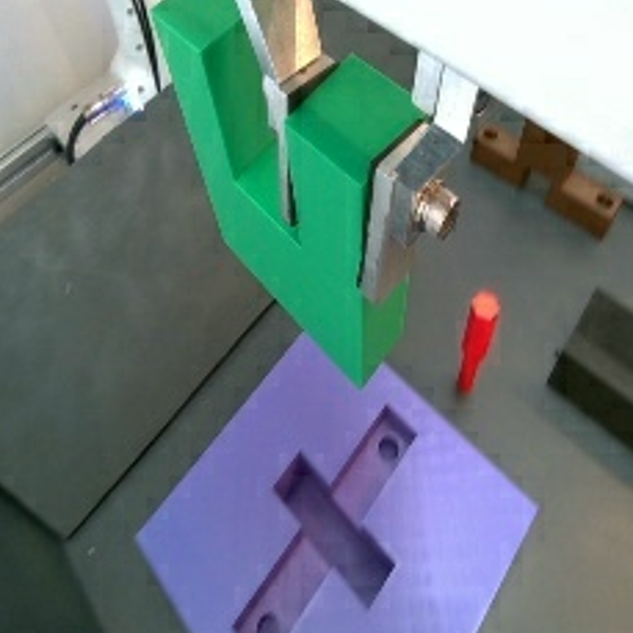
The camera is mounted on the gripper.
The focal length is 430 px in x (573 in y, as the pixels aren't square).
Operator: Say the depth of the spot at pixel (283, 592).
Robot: 13.4 inches
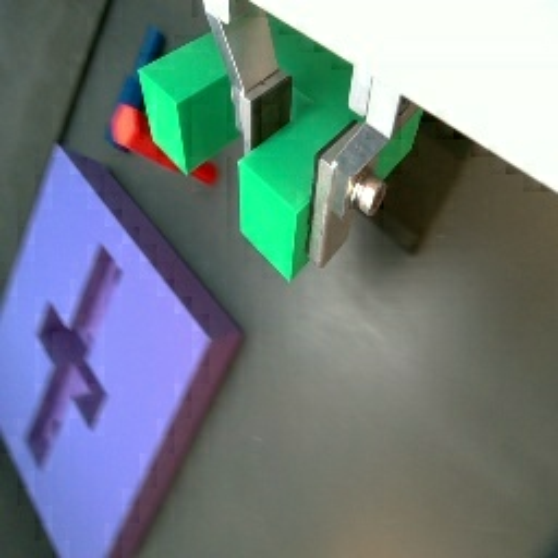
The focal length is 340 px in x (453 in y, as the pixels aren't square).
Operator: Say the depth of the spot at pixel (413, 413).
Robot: 9.6 inches
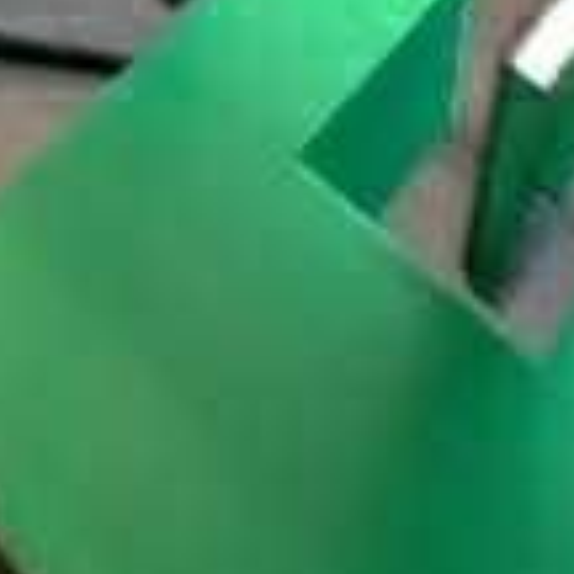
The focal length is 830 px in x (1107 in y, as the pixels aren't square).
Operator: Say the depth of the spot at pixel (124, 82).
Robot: 5.2 inches
